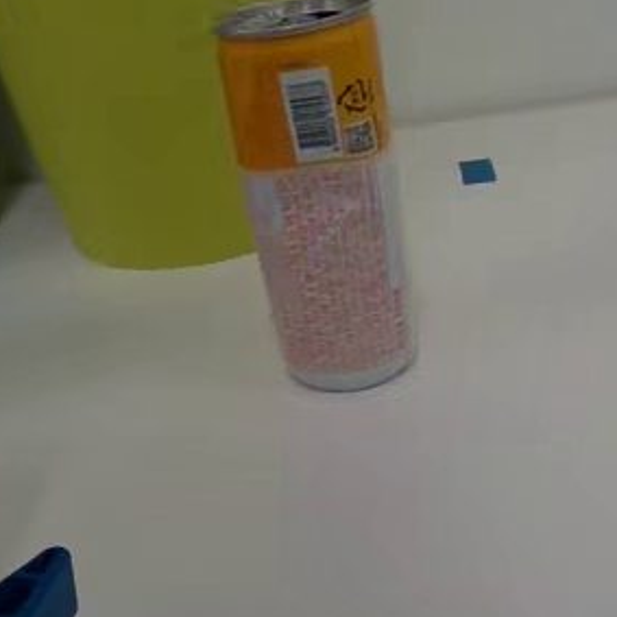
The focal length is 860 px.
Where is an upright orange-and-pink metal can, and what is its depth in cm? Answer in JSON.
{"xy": [321, 195], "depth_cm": 28.0}
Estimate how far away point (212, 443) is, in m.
0.30
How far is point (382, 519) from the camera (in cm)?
25.9
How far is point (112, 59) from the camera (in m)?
0.38
